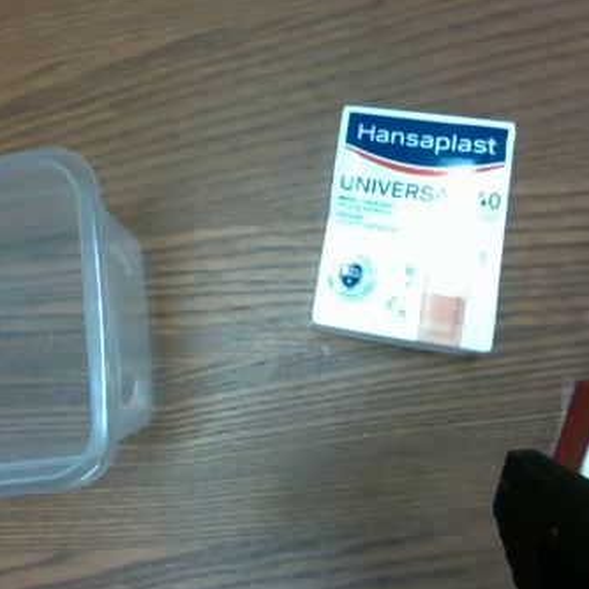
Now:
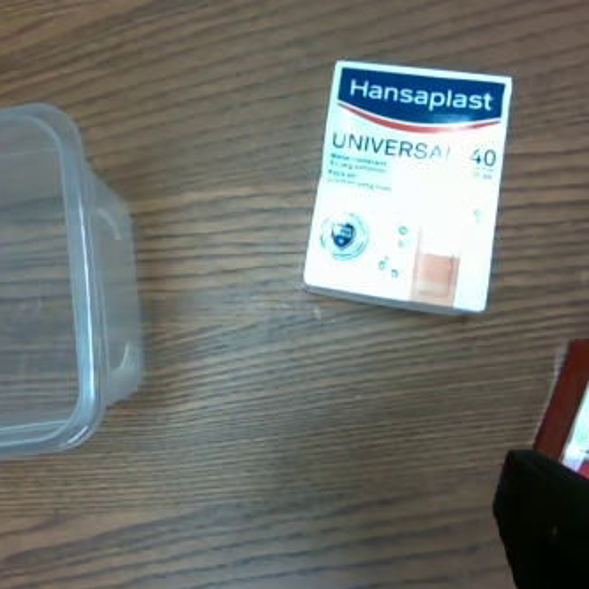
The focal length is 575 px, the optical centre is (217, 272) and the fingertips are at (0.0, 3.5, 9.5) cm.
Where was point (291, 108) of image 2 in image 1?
[299, 149]
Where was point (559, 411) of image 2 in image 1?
[568, 452]
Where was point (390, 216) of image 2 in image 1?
[397, 257]
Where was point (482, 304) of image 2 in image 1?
[488, 343]
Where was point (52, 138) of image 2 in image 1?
[68, 180]
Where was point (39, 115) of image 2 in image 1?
[56, 158]
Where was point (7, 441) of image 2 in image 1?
[20, 477]
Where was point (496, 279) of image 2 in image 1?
[502, 319]
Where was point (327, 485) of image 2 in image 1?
[335, 524]
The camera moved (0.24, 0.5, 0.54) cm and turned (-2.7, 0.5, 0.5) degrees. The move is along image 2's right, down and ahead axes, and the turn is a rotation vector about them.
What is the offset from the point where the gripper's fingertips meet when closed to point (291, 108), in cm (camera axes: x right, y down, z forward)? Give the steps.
Same point in image 1: (299, 149)
Lens distortion: small
Corrected for the turn = (299, 149) rotated by (2.7, -0.5, -0.5) degrees = (294, 120)
Disparity in y = 120 − 108 = 12 px
Pixels from centre = 120 − 272 = -152 px
Depth = (focal length × move down − pixels from centre × move ahead) / disparity = (575 × 0.5 − (-152) × 0.54) / 12 = (287.5 − (-82.08)) / 12 = 369.58 / 12 = 30.8 cm
Right of the camera = (x − centre x) × depth / focal length = (291 − 217) × 30.8 / 575 = 4.0 cm
Down from the camera = (y − centre y) × depth / focal length = (108 − 272) × 30.8 / 575 = -8.8 cm
Offset = (right, down, depth) − fingertips = (4.0, -8.8, 30.8) − (0.0, 3.5, 9.5) = (4.0, -12.3, 21.3) cm
Would the fingertips close on that exact spot? no
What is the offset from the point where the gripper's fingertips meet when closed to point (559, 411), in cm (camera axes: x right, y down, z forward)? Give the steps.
Same point in image 1: (568, 452)
Lens distortion: small
Corrected for the turn = (568, 452) rotated by (2.7, -0.5, -0.5) degrees = (558, 419)
Disparity in y = 419 − 411 = 8 px, too small to triangulate
Estimated depth ≈ 25.6 cm
Right of the camera ≈ 15.5 cm
Down from the camera ≈ 6.3 cm
Offset = (right, down, depth) − fingertips = (15.5, 6.3, 25.6) − (0.0, 3.5, 9.5) = (15.5, 2.8, 16.1) cm
Would the fingertips close on that exact spot? no
